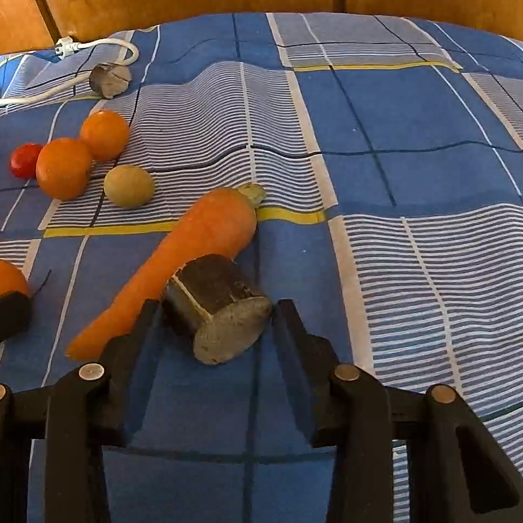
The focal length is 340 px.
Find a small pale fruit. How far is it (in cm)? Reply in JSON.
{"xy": [129, 186], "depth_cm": 17.6}
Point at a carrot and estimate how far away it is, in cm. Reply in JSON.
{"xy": [220, 223], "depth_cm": 13.8}
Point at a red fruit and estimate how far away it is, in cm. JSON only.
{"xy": [23, 159], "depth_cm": 21.4}
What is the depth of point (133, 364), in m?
0.08
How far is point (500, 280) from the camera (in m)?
0.12
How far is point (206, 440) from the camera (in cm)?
9.9
